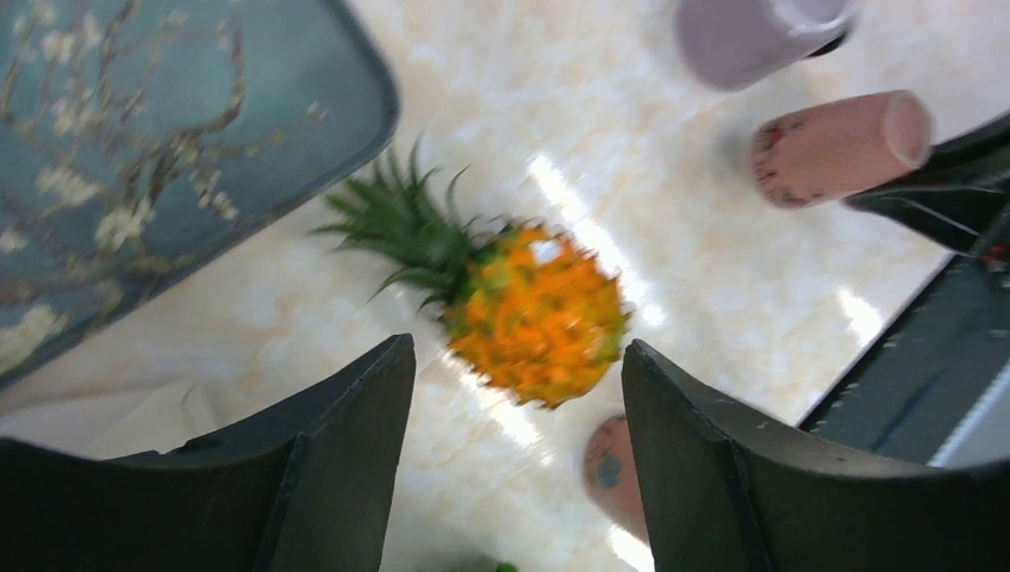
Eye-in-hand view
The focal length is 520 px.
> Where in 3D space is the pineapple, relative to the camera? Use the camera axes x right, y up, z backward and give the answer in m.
0.011, -0.016, -0.269
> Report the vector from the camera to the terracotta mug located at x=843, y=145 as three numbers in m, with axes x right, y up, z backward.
0.200, 0.085, -0.308
